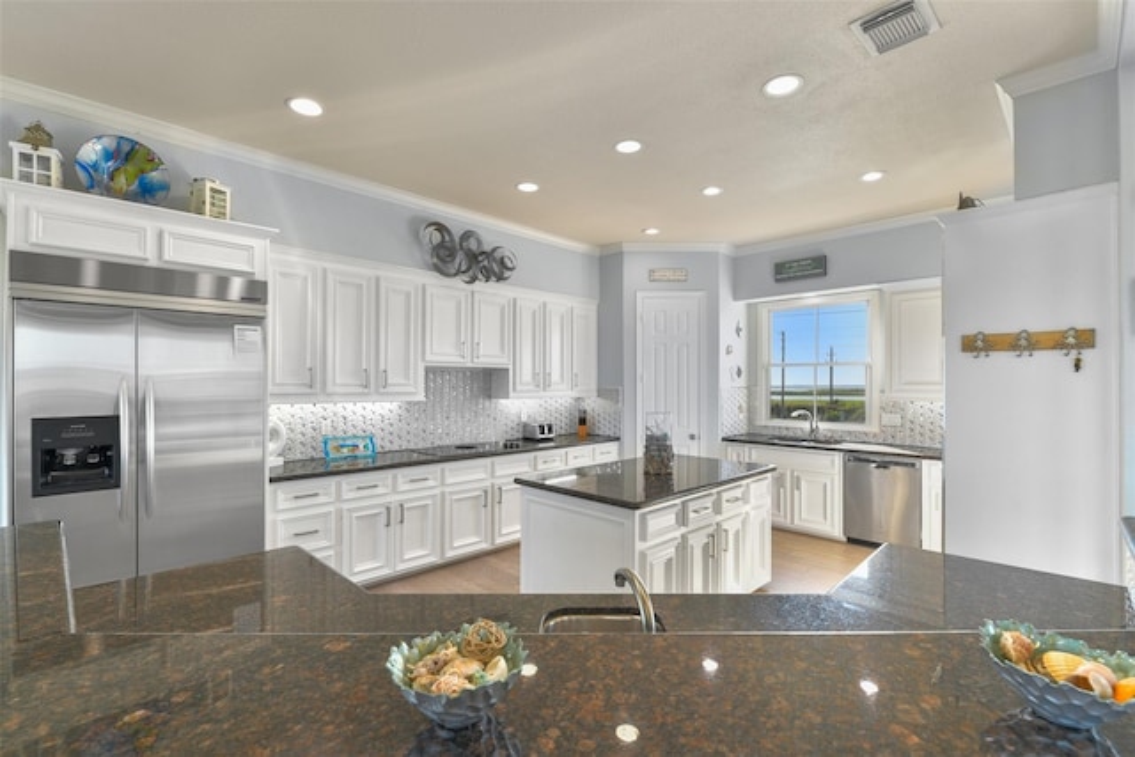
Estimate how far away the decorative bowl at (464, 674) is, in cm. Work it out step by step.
Opposite edges: (385, 665), (527, 666)
Physical span: about 15.8 cm
Span in pixels = sqrt((527 - 385)^2 + (666 - 665)^2) = 142 px
Focal length: about 530 px
Depth = focal length * physical span / span in pixels = 530 * 15.8 / 142 = 59.0 cm
